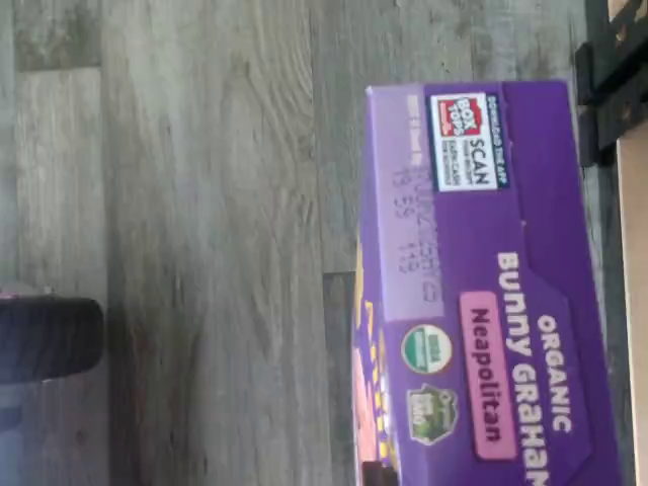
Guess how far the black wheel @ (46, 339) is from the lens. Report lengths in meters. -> Around 0.41 meters.
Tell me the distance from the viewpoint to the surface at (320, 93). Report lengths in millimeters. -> I'd say 549 millimeters.
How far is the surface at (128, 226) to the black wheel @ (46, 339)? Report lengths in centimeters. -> Estimated: 17 centimeters.
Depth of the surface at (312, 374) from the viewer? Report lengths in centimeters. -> 53 centimeters or so.
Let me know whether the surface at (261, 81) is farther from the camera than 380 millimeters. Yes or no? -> yes
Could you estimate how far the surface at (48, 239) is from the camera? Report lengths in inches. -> Its depth is about 22 inches.
